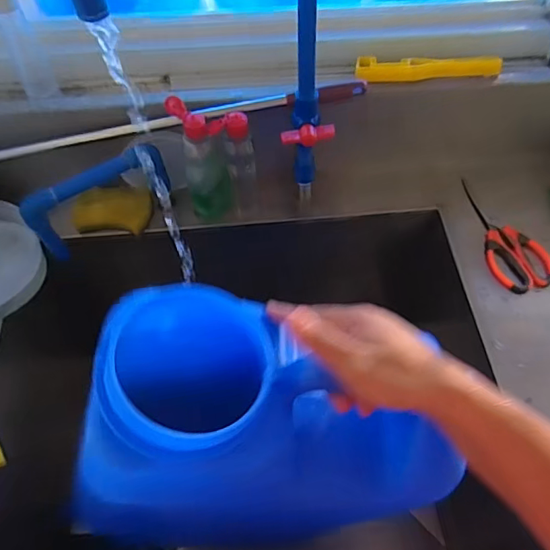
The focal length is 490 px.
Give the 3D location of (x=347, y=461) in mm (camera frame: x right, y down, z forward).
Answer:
(65, 160, 417)

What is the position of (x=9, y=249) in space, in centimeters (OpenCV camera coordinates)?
(-34.6, -3.5, 66.4)

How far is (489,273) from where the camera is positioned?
65.2cm

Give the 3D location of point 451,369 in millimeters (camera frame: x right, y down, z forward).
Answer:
(126, 66, 337)

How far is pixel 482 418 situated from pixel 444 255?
0.400 meters

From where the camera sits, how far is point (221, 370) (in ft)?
1.307

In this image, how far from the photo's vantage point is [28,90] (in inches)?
25.24

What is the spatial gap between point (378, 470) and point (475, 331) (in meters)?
0.285

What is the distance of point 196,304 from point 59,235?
377 mm

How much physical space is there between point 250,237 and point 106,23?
585 millimetres

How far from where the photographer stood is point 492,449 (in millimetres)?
330

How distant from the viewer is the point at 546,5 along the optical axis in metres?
0.683

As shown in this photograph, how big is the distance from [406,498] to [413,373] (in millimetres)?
163

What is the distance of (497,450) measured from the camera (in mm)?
328

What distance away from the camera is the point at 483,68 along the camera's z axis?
2.096 ft

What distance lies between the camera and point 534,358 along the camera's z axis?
58.8 centimetres

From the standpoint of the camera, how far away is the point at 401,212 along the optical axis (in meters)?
0.741
